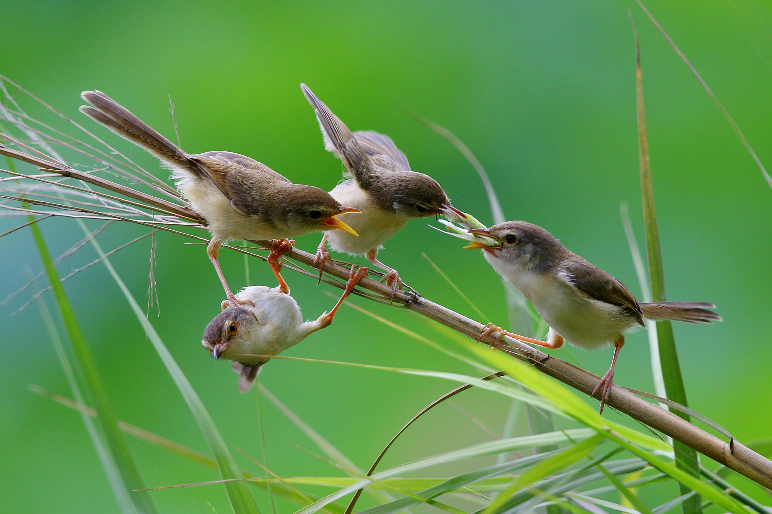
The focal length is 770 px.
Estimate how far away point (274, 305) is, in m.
0.29
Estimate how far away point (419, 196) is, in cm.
33.5
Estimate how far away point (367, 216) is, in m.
0.34
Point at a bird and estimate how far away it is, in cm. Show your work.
Pixel: (230, 190)
Edges: (82, 107), (355, 234)
Span in the image = √((355 − 82)² + (234 − 107)²) = 301 px
Real span ≈ 11.5 cm
Distance from the camera = focal length × real span ÷ span in the image = 770 × 11.5 ÷ 301 = 29.4 cm
